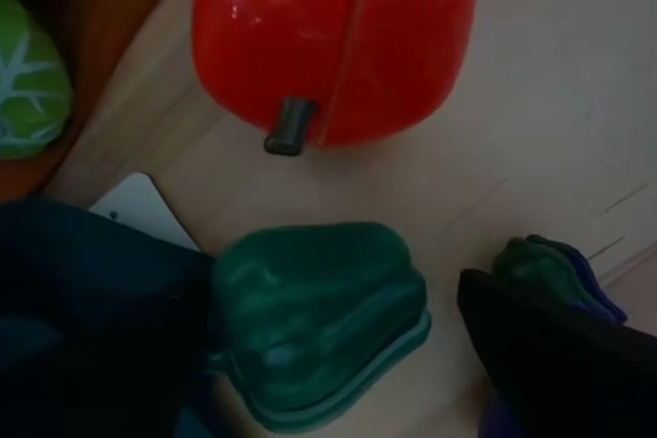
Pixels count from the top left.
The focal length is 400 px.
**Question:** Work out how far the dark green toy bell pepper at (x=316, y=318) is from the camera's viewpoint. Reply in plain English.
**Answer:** Around 3.2 in.

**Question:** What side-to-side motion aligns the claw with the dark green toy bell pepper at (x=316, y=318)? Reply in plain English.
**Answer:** About 0.3 in to the left, I think.

